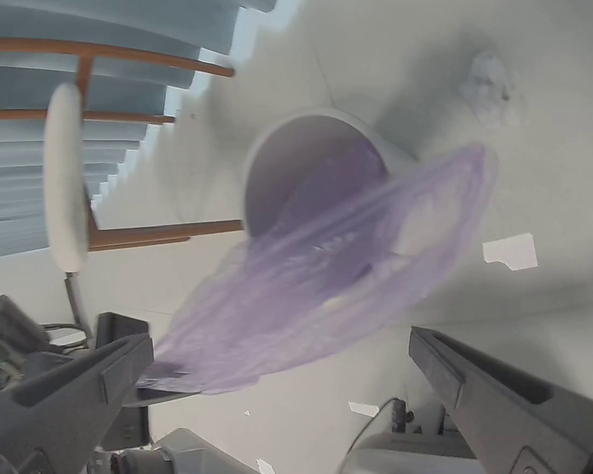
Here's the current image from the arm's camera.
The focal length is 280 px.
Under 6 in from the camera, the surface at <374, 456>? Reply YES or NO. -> NO
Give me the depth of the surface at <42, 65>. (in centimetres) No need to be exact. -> about 42 cm
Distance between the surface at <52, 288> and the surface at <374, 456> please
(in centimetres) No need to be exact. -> about 426 cm
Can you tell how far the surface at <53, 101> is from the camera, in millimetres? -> about 391 mm
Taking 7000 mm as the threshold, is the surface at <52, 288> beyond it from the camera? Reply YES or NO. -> NO
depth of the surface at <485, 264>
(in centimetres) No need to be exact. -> about 39 cm
